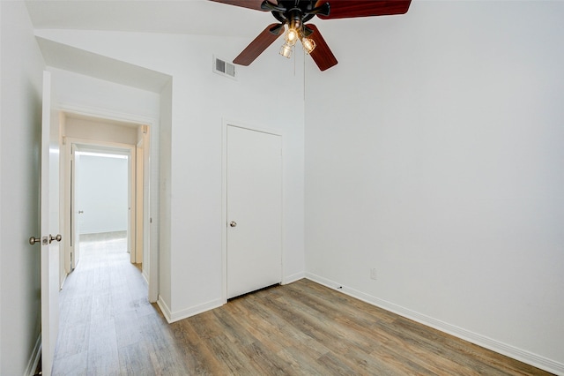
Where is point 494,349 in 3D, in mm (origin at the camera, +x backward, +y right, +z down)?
(-1891, 1718, 1305)

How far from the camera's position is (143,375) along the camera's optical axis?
1.67 metres

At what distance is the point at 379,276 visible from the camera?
263 centimetres

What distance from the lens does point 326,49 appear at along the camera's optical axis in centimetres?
200

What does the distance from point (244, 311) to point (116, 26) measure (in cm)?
296

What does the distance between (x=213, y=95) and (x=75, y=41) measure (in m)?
1.18

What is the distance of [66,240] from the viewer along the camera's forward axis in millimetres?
3467

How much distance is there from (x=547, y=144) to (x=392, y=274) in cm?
166

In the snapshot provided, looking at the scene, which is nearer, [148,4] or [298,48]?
[148,4]

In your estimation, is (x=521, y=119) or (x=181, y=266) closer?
(x=521, y=119)

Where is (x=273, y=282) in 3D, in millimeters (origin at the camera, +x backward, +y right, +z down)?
(-3182, -114, 1275)

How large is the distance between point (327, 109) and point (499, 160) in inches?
75.8

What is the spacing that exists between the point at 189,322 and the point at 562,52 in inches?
147

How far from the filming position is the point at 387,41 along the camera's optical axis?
256 centimetres

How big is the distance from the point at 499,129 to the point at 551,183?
515 mm

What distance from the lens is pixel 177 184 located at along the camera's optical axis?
2.37 m

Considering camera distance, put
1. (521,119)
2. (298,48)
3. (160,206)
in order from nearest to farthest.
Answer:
(521,119) < (160,206) < (298,48)

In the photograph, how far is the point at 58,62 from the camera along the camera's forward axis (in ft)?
6.97

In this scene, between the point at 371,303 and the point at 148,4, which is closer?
the point at 148,4

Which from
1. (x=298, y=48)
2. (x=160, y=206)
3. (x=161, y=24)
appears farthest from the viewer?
(x=298, y=48)

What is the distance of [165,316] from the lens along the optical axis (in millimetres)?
2424

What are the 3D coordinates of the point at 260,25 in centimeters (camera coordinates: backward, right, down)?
(-247, -23, -172)

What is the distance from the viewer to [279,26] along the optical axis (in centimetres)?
162
